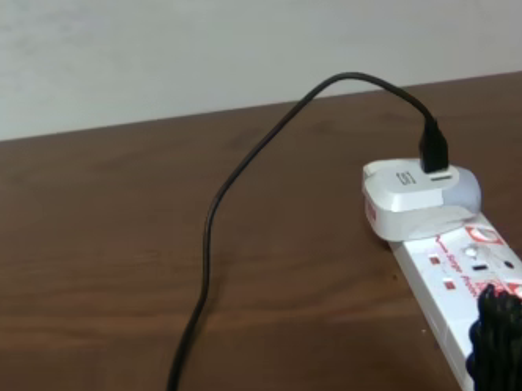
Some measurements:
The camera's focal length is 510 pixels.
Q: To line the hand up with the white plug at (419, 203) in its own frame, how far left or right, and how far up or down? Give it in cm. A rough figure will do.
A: Right: 13 cm; down: 8 cm
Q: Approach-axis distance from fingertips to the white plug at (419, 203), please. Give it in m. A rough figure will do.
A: Around 0.21 m
